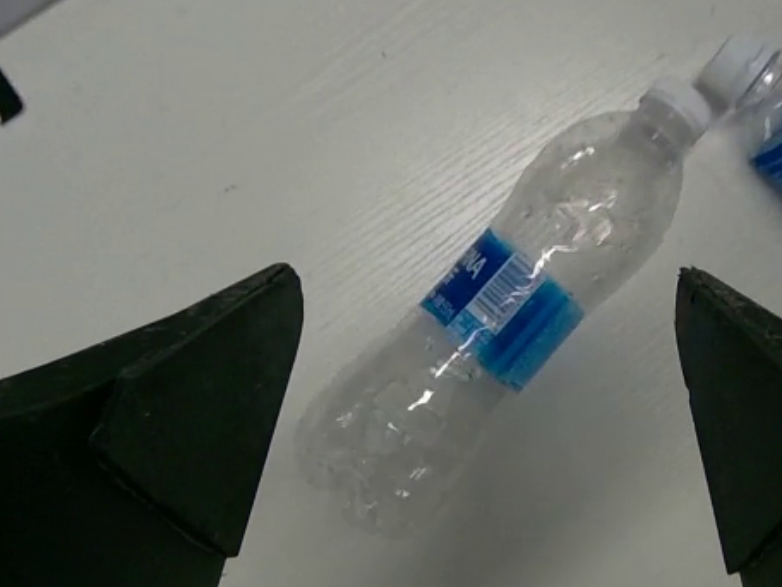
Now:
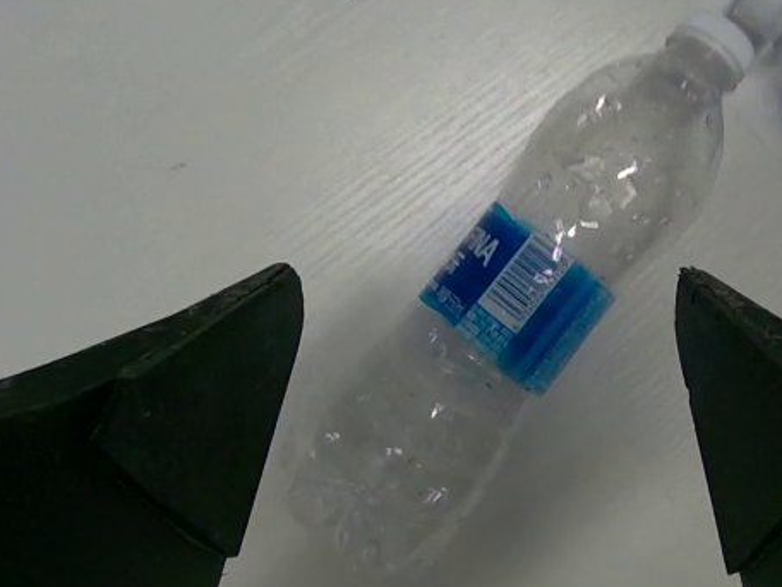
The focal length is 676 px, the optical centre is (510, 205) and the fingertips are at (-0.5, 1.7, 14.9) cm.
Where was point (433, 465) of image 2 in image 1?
[422, 441]
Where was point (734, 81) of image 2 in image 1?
[694, 137]
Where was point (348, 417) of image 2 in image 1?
[353, 398]
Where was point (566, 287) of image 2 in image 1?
[540, 299]
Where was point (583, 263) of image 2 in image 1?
[555, 280]
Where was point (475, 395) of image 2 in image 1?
[459, 385]
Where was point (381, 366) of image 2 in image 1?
[383, 358]
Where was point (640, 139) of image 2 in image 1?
[613, 181]
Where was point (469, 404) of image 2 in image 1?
[453, 392]
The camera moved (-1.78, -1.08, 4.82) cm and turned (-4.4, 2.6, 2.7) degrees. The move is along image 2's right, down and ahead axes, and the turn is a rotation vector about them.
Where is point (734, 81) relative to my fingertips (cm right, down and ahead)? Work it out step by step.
In image 1: (694, 137)
Lens distortion: small
With the camera's turn undone = (694, 137) rotated by (4.4, -2.6, -2.7) degrees = (659, 77)
Shift in x = 659 − 734 = -75 px
Pixels from centre = 659 − 510 = 149 px
Depth = (focal length × move right − pixels from centre × move ahead) / shift = (676 × (-1.78) − 149 × 4.82) / (-75) = (-1203.28 − 718.18) / (-75) = -1921.46 / (-75) = 25.6 cm
Right of the camera = (x − centre x) × depth / focal length = (734 − 510) × 25.6 / 676 = 8.5 cm
Down from the camera = (y − centre y) × depth / focal length = (81 − 205) × 25.6 / 676 = -4.7 cm
Offset = (right, down, depth) − fingertips = (8.5, -4.7, 25.6) − (-0.5, 1.7, 14.9) = (9.0, -6.4, 10.7) cm
Would closing now pinch that exact spot? no
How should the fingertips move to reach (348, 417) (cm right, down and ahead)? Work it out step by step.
In image 1: (353, 398)
Lens distortion: small
With the camera's turn undone = (353, 398) rotated by (4.4, -2.6, -2.7) degrees = (332, 353)
Shift in y = 353 − 417 = -64 px
Pixels from centre = 353 − 205 = 148 px
Depth = (focal length × move down − pixels from centre × move ahead) / shift = (676 × (-1.08) − 148 × 4.82) / (-64) = (-730.08 − 713.36) / (-64) = -1443.44 / (-64) = 22.6 cm
Right of the camera = (x − centre x) × depth / focal length = (348 − 510) × 22.6 / 676 = -5.4 cm
Down from the camera = (y − centre y) × depth / focal length = (417 − 205) × 22.6 / 676 = 7.1 cm
Offset = (right, down, depth) − fingertips = (-5.4, 7.1, 22.6) − (-0.5, 1.7, 14.9) = (-4.9, 5.4, 7.7) cm
Would closing now pinch that exact spot? no
